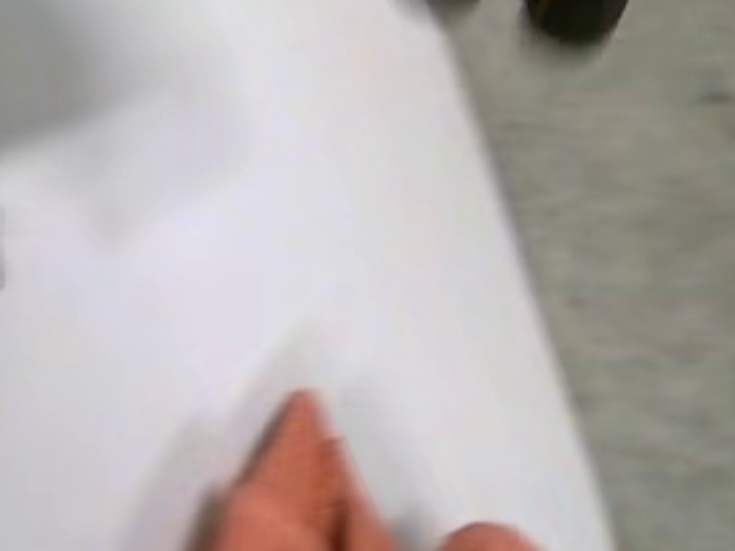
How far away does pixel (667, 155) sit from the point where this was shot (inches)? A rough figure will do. 20 in
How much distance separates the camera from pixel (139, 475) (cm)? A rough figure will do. 22 cm
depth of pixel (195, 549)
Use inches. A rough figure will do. 9 in
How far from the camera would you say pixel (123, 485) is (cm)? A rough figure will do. 21 cm
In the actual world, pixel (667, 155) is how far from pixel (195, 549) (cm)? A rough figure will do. 35 cm
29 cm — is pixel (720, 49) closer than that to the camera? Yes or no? no
